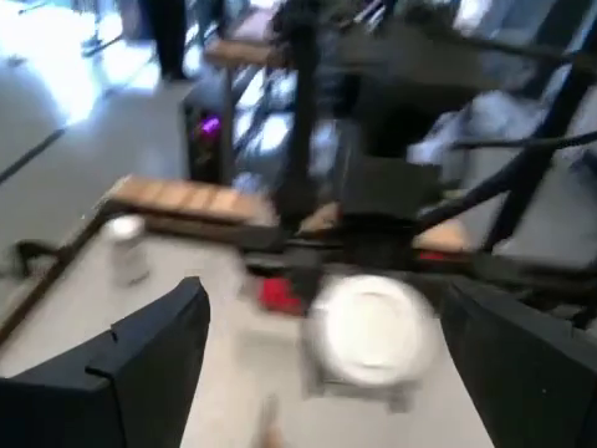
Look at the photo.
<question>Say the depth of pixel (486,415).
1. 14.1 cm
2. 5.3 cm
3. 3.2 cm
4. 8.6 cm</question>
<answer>4.</answer>
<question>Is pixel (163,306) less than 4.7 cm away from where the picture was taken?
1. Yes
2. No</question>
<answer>2.</answer>
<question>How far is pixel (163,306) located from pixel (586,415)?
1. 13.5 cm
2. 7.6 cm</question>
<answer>2.</answer>
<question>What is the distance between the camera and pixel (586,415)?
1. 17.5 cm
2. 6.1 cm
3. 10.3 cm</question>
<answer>2.</answer>
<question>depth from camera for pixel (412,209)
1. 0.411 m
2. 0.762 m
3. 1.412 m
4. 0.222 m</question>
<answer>4.</answer>
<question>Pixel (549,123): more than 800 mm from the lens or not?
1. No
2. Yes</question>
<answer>1.</answer>
